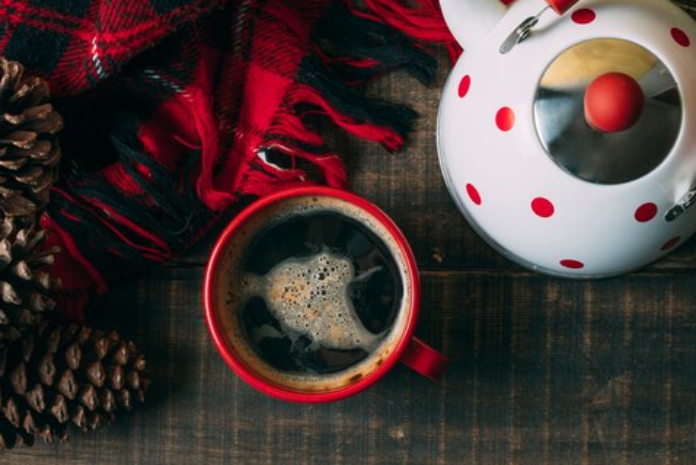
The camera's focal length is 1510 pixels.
Tell me the distance from the viewpoint to the white teapot at column 599, row 105. (in m) -> 0.669 metres
Range to the teapot lid at column 607, row 111 (m)? -> 0.667 metres
